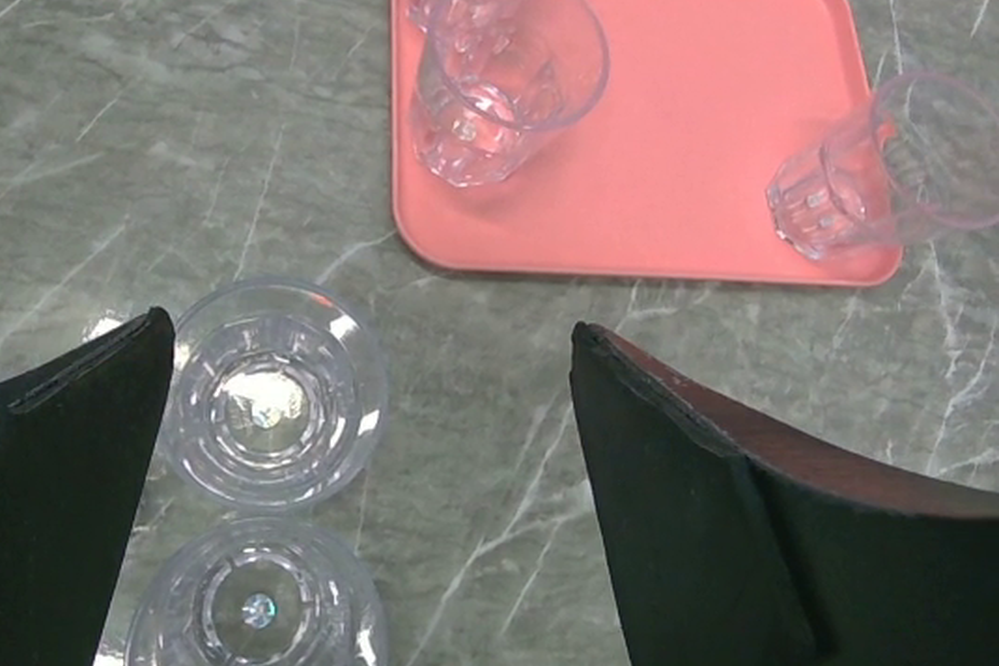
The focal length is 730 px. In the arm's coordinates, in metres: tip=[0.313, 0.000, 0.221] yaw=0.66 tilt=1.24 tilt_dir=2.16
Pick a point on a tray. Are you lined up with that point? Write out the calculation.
Tray: at (734, 53)
Going straight down, the gripper lands at: (292, 435)
Gap right in the image: about 0.259 m
Gap up in the image: about 0.243 m
Image right, in the arm's axes = (cos(yaw), sin(yaw)) = (cos(0.66), sin(0.66)) = (0.790, 0.613)
Image up, in the arm's axes = (-sin(yaw), cos(yaw)) = (-0.613, 0.790)
Move = gap right * image right + gap up * image up = 0.259 * (0.790, 0.613) + 0.243 * (-0.613, 0.790) = (0.056, 0.351) m
Goal = tip + move = (0.313, 0.000) + (0.056, 0.351) = (0.369, 0.351) m
Length of the move = sqrt(0.056^2 + 0.351^2) = 0.355 m
Lined up (within 0.02 m)? 0.355 >= 0.02, so no
